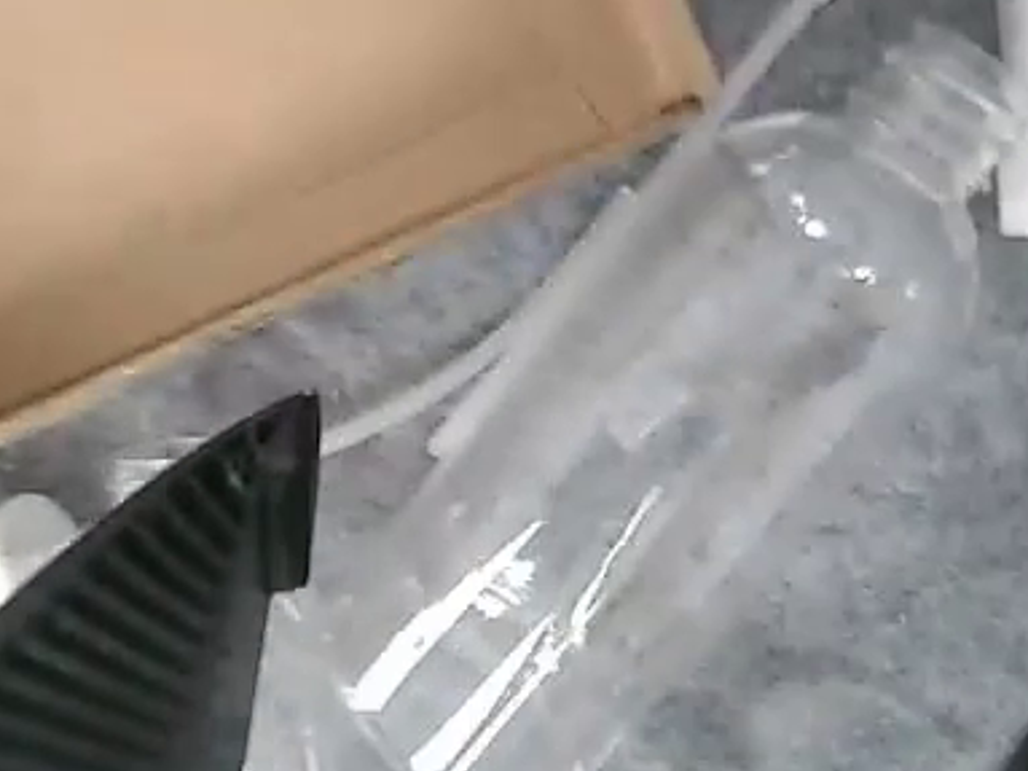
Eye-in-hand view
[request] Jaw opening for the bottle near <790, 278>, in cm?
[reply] 4.3
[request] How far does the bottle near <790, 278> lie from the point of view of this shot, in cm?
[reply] 17.6
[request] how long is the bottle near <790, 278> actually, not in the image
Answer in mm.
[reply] 140
